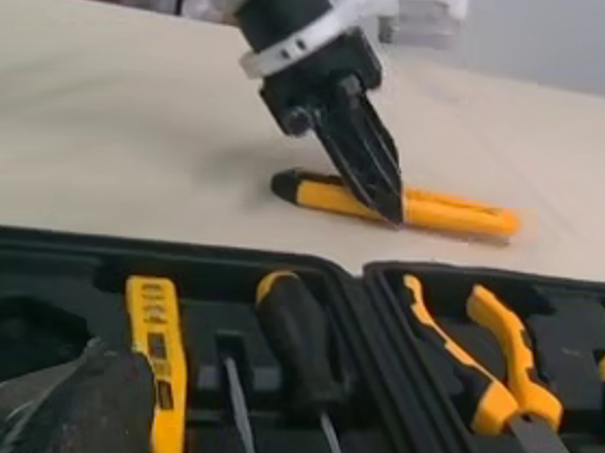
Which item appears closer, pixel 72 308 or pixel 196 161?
pixel 72 308

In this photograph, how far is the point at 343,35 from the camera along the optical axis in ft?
1.414

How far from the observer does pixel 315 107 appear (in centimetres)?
44.0

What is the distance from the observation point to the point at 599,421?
0.999 ft

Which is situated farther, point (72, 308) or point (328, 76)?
point (328, 76)

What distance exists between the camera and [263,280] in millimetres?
332

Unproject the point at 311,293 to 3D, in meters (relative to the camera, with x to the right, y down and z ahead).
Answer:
(0.003, 0.026, 0.331)

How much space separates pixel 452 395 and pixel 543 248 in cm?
19.7

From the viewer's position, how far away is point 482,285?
36.6 centimetres

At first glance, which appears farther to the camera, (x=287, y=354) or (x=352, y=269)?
(x=352, y=269)

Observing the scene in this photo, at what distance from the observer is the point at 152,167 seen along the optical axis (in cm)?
43.5

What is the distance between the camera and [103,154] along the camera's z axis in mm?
436

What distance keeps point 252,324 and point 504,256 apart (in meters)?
0.178

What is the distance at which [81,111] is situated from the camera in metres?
0.482

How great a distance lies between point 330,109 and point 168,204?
3.76 inches

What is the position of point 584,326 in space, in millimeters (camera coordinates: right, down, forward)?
(120, 42, 356)

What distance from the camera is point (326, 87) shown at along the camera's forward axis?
1.429 ft

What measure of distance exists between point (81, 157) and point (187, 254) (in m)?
0.127

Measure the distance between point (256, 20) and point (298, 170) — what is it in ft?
0.249

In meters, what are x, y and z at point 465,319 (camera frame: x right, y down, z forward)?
(0.069, 0.040, 0.361)

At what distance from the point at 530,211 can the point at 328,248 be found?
0.164 m
